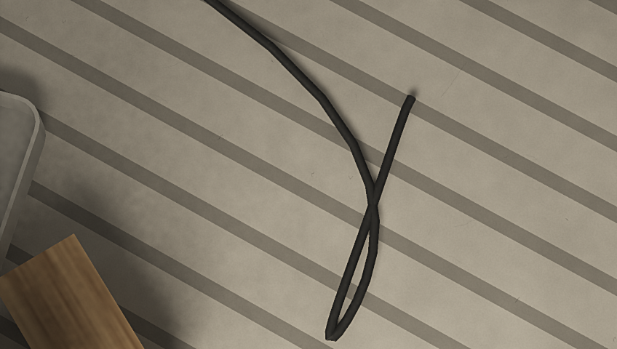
**Question:** What's the camera depth reading for the spot at pixel (x=502, y=225) (centimetres)?
**Answer:** approximately 99.1 centimeters

**Question:** What distance is the spot at pixel (x=546, y=309) from the camera at (centimetres)?
**Answer:** approximately 97.7 centimeters

**Question:** how far away is the spot at pixel (x=546, y=139) from the camera in this shot
Report lengths in centimetres.
**Answer:** approximately 100.5 centimeters

**Question:** How far away does the spot at pixel (x=42, y=289) sit from the point where this was shot (centimetres)?
**Answer:** approximately 91.7 centimeters

